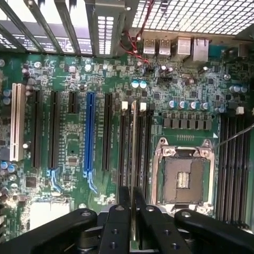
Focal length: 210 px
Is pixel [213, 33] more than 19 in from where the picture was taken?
No.
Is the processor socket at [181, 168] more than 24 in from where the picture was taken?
No.
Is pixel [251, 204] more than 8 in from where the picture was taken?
Yes.
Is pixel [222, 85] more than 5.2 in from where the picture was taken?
Yes.
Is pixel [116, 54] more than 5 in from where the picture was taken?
Yes.
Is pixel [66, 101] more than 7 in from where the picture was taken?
Yes.
